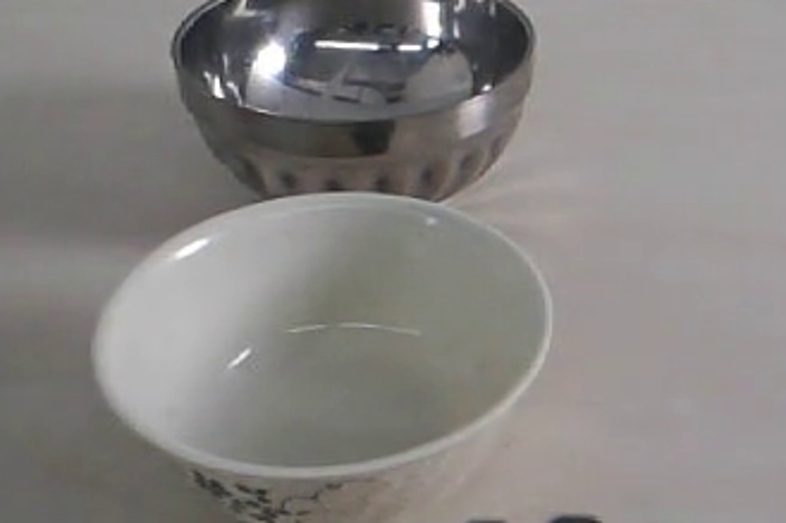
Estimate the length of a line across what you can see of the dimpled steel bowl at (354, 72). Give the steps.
Real size ≈ 12.8 cm
Edges: (177, 80), (531, 85)
Apparent size = √((531 − 177)² + (85 − 80)²) = 354 px
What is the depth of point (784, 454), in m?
0.375
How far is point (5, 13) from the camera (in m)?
0.618
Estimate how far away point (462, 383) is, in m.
0.375
